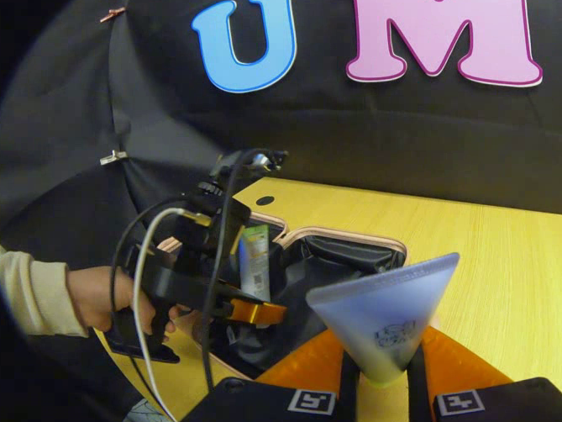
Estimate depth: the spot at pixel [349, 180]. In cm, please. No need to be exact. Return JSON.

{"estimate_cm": 64}

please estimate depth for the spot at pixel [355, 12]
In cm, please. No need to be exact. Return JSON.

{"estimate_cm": 35}

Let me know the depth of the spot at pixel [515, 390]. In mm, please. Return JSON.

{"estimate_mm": 40}

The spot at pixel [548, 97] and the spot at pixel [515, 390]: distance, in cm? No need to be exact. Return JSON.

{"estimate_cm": 51}

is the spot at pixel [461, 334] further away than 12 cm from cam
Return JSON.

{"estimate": true}

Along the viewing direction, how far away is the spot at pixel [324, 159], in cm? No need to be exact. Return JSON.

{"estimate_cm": 63}

